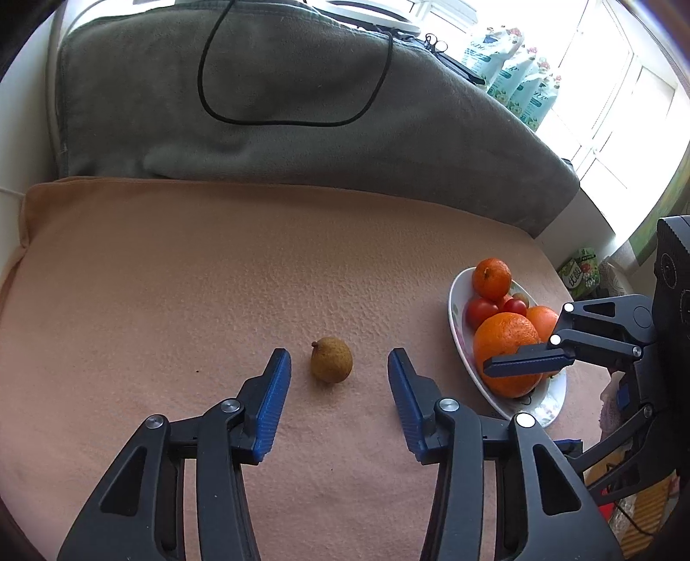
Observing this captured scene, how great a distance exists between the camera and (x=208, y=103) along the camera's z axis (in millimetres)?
168

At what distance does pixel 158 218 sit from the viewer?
195 mm

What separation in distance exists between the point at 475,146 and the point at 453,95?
0.077m

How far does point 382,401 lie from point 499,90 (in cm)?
59.2

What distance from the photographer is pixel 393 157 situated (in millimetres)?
246

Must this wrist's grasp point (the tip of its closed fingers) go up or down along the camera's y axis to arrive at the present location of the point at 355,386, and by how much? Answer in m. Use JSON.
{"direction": "down", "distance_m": 0.033}

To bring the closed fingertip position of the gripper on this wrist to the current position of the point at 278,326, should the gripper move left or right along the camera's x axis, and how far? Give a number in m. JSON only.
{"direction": "left", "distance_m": 0.042}

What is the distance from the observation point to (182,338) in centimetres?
14.9

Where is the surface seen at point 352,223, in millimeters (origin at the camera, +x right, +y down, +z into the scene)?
(12, -65, 272)

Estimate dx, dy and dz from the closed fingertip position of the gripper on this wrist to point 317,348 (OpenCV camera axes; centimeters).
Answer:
(-1.4, 0.4, 2.9)

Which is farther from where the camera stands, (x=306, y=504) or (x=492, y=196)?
(x=492, y=196)

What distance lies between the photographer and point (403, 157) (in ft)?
0.817

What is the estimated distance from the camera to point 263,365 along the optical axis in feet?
0.521

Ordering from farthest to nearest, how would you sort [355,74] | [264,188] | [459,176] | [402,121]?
1. [459,176]
2. [264,188]
3. [402,121]
4. [355,74]

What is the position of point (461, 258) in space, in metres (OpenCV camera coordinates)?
(0.152, -0.034, 0.307)

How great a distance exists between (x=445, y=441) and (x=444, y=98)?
11.26 inches

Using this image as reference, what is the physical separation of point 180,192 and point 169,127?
0.069m

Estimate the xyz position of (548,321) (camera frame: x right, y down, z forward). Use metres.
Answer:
(0.200, 0.035, 0.194)

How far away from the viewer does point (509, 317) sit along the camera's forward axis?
177 millimetres

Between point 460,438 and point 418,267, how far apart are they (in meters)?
0.220

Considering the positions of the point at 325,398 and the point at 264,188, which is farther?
the point at 264,188

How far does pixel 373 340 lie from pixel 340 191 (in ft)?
0.563

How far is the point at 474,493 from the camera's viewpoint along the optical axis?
41 mm

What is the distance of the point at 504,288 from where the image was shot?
0.217m

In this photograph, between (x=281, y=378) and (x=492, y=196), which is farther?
(x=492, y=196)

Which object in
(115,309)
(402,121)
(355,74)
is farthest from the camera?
(402,121)

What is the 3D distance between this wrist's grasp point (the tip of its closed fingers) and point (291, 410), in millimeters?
53
